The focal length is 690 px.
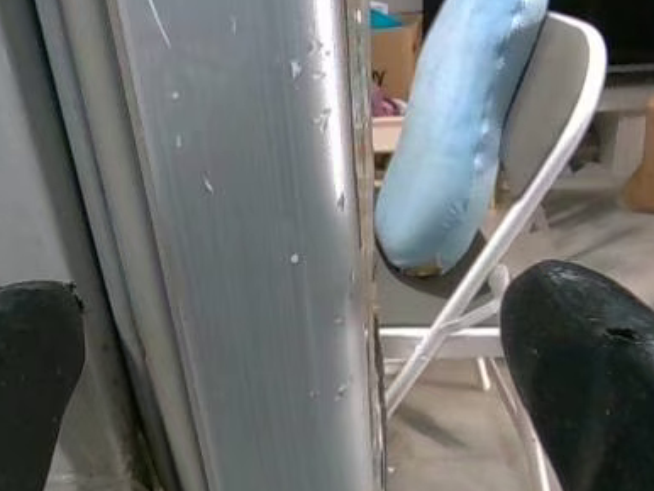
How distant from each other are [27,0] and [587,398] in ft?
0.28

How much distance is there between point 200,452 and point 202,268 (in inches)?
1.35

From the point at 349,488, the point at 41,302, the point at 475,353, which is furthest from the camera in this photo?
the point at 475,353

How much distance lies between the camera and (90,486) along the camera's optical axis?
0.12 m

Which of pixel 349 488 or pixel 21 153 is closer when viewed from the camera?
pixel 21 153

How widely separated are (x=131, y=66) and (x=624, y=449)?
0.07 metres

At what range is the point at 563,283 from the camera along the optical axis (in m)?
0.10

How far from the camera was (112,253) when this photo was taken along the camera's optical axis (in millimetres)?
98

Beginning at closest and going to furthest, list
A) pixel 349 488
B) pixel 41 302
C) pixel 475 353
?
pixel 41 302 < pixel 349 488 < pixel 475 353

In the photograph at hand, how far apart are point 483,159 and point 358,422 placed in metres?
0.84

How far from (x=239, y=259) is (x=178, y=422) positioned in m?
0.03

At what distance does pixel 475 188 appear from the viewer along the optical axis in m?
0.92

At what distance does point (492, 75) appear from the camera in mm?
939

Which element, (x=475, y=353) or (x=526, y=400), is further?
(x=475, y=353)

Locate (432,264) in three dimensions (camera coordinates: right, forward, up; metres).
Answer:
(0.144, 0.971, -0.028)

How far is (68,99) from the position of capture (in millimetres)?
90

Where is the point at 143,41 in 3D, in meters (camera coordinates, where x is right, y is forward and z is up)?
(-0.023, 0.084, 0.025)

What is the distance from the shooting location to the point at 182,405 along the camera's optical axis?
108mm

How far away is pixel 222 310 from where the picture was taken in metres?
0.10

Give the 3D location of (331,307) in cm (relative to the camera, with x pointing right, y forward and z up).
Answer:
(0.1, 13.7, -1.2)

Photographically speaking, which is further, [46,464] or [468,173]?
[468,173]

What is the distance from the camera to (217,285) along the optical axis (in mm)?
96

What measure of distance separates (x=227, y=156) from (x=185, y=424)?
4.7 cm
